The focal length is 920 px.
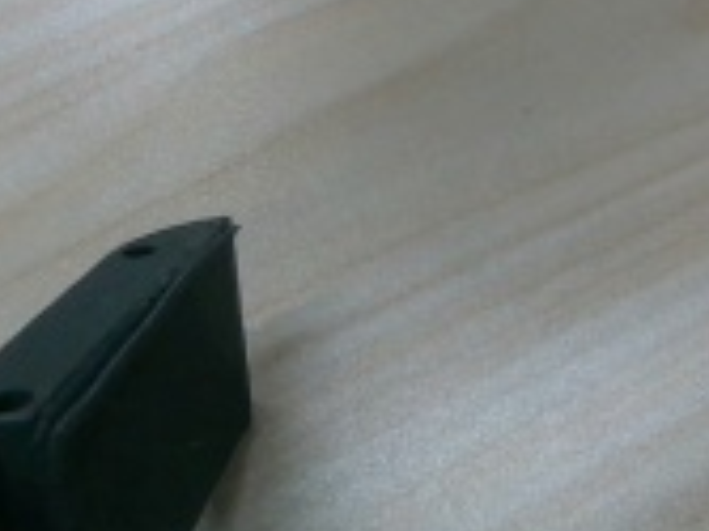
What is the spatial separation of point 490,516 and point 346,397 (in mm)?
22

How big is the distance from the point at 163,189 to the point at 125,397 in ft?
0.199

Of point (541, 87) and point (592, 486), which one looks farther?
point (541, 87)

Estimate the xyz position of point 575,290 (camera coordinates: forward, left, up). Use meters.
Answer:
(0.116, -0.028, -0.003)

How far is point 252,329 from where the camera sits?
0.394ft

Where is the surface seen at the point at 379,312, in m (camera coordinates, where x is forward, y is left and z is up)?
(0.119, -0.004, -0.006)

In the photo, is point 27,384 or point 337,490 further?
point 337,490

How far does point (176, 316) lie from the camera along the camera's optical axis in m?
0.081

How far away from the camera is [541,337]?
11.4 centimetres

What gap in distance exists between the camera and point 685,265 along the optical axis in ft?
0.378

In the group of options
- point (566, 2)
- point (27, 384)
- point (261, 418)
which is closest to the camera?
point (27, 384)

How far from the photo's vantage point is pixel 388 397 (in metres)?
0.114

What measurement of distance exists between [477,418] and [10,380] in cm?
5.7

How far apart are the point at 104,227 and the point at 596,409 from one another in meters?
0.069

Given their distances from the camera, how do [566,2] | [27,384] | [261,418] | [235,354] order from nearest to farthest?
[27,384]
[235,354]
[261,418]
[566,2]

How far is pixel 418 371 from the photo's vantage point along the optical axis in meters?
0.115

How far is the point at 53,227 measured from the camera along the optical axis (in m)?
0.131

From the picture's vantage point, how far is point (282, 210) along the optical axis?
5.00 inches

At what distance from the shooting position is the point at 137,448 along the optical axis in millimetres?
76

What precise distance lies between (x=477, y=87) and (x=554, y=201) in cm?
2.2

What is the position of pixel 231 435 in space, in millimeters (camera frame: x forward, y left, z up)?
(108, 13, -19)

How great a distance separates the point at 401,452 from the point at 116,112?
0.064 m
